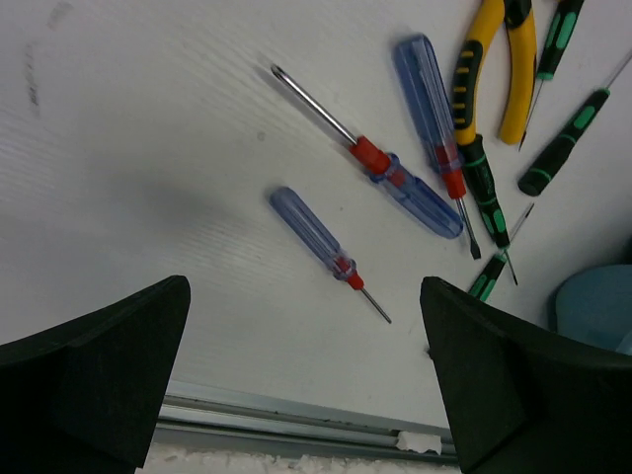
If a scanner read this picture from top to bottom, which of the black-green screwdriver at (484, 285) or the yellow pliers at (479, 30) would get scanned last?
Answer: the black-green screwdriver
Ranking the objects by how close they appear to the image's bottom edge, closest first, does the yellow pliers at (479, 30) rank above the black-green screwdriver at (484, 285)?
Answer: no
